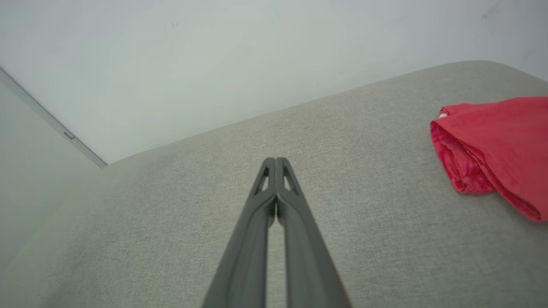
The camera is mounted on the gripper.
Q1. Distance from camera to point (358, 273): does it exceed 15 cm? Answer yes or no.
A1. Yes

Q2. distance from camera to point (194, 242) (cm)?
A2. About 27.2 cm from the camera.

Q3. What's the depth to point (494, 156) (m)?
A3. 0.188 m, roughly.

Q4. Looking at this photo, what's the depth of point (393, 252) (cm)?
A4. Point (393, 252) sits about 19.0 cm away.

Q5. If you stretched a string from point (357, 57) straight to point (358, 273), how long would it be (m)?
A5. That's roughly 0.541 m.

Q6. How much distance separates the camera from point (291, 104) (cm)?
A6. It's 65.8 cm away.

